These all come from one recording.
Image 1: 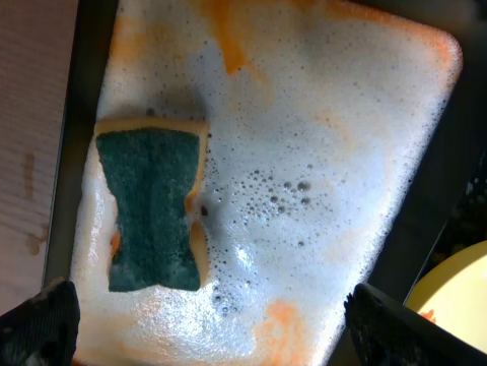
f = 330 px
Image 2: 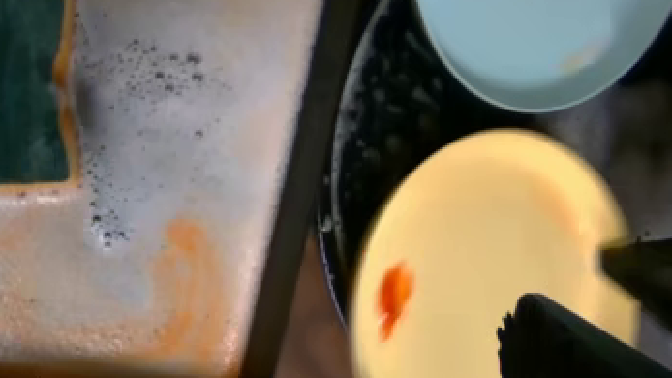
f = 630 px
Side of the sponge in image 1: left.
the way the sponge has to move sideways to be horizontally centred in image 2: right.
